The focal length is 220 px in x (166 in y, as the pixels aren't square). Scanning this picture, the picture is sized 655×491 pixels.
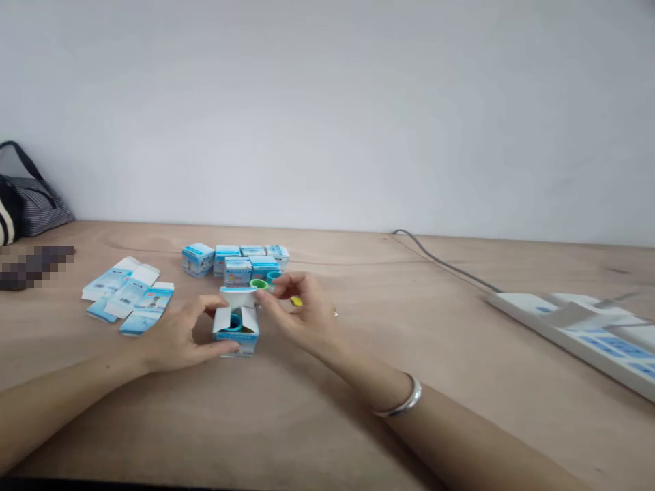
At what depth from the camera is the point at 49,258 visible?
26.8 centimetres

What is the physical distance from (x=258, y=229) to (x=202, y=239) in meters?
0.217

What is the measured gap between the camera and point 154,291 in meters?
0.296

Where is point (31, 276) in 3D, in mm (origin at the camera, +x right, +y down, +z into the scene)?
(-559, 90, 237)

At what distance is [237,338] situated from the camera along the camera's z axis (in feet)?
0.765

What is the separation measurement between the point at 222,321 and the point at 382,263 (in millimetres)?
450

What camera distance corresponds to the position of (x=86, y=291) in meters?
0.224

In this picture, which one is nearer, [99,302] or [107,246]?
[99,302]

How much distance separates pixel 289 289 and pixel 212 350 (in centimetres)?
12.7

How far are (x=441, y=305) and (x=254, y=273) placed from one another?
0.335 metres

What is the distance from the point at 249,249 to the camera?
15.68 inches

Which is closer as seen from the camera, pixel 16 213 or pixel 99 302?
pixel 99 302

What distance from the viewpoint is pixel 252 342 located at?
0.247m

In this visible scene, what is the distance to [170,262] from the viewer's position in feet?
1.292

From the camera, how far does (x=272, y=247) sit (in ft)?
1.392

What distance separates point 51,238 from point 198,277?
40.9 cm

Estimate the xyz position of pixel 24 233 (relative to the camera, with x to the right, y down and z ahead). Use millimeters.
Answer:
(-679, -37, 270)

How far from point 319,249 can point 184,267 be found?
35.0 centimetres

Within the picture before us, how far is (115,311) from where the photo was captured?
0.228 metres

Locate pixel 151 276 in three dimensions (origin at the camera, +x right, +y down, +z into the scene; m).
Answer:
(-0.302, 0.080, 0.318)

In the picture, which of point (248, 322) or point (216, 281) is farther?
point (216, 281)
